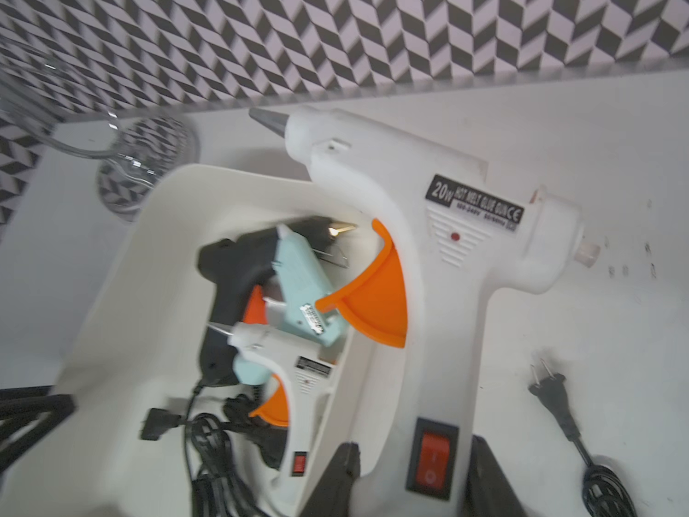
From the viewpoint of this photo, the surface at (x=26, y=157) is 55.5 cm away.
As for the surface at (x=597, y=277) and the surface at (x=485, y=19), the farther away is the surface at (x=485, y=19).
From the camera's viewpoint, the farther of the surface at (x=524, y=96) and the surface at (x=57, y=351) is the surface at (x=57, y=351).
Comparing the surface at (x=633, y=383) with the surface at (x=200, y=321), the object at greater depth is the surface at (x=200, y=321).
